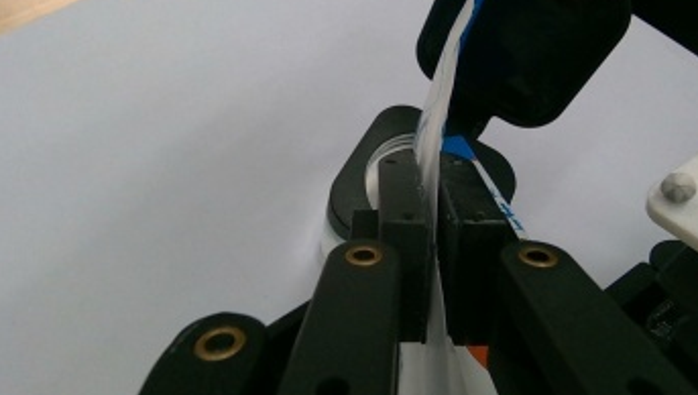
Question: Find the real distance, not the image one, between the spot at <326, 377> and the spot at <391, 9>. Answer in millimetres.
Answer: 355mm

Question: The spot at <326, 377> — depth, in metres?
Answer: 0.052m

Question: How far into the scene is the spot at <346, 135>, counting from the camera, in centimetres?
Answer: 29.8cm

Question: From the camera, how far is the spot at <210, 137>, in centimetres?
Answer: 28.4cm

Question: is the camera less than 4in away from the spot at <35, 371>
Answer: nope

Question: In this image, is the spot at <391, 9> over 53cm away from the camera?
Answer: nope

